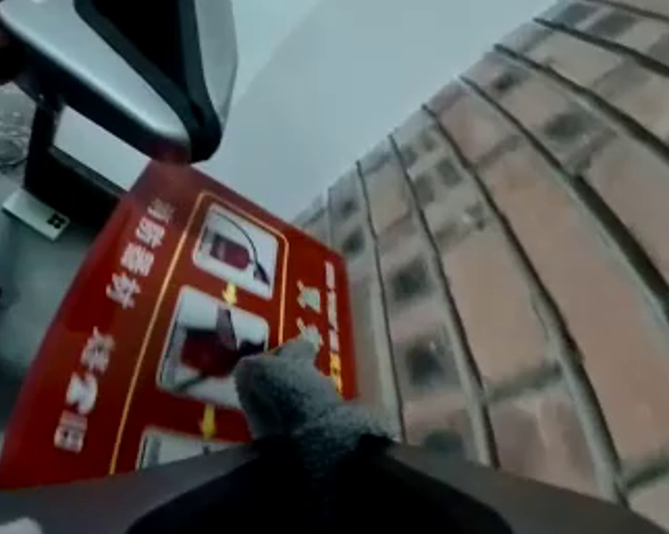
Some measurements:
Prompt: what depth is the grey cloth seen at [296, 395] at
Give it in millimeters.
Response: Approximately 103mm

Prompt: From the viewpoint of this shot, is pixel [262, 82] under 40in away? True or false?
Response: True

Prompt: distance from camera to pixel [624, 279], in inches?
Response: Approximately 5.3in

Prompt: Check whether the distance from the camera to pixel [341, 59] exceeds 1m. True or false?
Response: False

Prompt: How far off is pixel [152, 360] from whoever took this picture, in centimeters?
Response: Approximately 13.8cm

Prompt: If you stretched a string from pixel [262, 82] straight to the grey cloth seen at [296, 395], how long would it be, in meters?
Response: Approximately 0.459m

